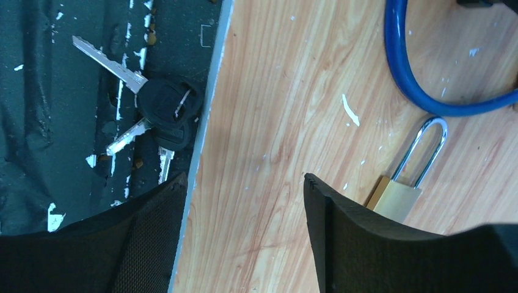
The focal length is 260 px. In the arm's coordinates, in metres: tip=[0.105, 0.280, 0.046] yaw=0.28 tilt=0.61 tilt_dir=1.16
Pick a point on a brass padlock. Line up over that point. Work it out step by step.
Brass padlock: at (394, 196)
Where the gripper would land: (227, 155)
Offset right in the image: about 0.157 m
Offset up in the image: about -0.066 m
Image right, in the arm's axes = (cos(yaw), sin(yaw)) = (cos(0.28), sin(0.28)) = (0.961, 0.276)
Image up, in the arm's axes = (-sin(yaw), cos(yaw)) = (-0.276, 0.961)
Move = offset right * image right + offset up * image up = 0.157 * (0.961, 0.276) + (-0.066) * (-0.276, 0.961) = (0.169, -0.020) m
Goal = tip + move = (0.105, 0.280) + (0.169, -0.020) = (0.274, 0.260) m
Distance to move = sqrt(0.169^2 + (-0.020)^2) = 0.170 m
Already lined up (within 0.02 m)? 0.170 >= 0.02, so no
